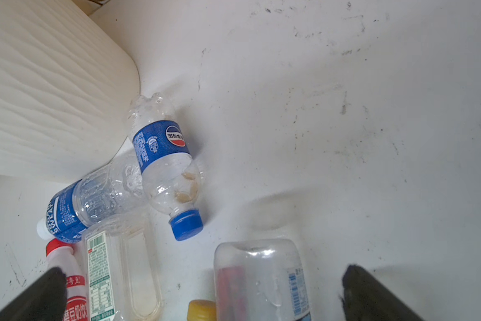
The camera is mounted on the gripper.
- To get the labelled bottle seen at 108,192 out of the picture by the shortest sideways route, do I slide it left or right?
= left
- If the labelled bottle seen at 108,192 is the target, is a rightward correction in the camera view the wrong move?
= yes
